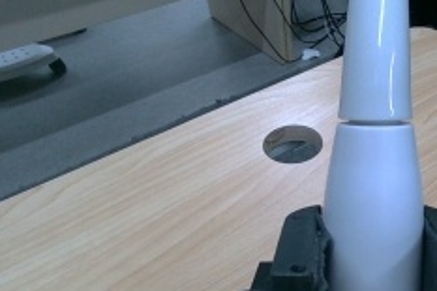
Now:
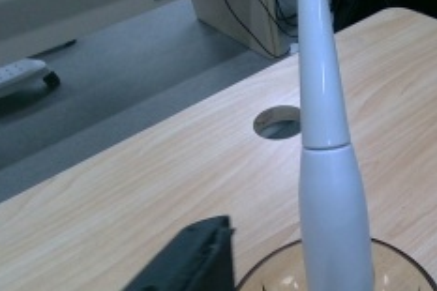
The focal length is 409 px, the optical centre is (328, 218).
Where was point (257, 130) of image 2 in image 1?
[267, 150]
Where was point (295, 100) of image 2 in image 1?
[310, 120]
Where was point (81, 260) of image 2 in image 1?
[60, 286]
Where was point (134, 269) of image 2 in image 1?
out of view
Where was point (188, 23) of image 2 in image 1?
[201, 20]
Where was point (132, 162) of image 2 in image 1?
[127, 176]
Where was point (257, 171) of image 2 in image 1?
[264, 198]
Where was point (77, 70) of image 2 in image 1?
[85, 59]
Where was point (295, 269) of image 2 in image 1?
out of view
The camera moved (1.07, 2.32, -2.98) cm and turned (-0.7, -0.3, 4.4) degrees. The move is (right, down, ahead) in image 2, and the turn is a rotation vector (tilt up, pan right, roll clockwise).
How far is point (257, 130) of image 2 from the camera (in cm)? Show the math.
Match in image 1: (267, 150)
Lens distortion: small
With the camera's turn undone = (267, 150) rotated by (0.7, 0.3, -4.4) degrees = (264, 150)
Parallax in y = 150 - 130 = 20 px
Pixels from centre = 150 - 218 = -68 px
Depth = (focal length * move down - pixels from centre * move ahead) / parallax = (409 * 2.32 - (-68) * (-2.98)) / 20 = (948.88 - 202.64) / 20 = 746.24 / 20 = 37.3 cm
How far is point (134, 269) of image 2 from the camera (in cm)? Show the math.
Match in image 1: out of view, so can't triangulate
Depth ~ 27.4 cm
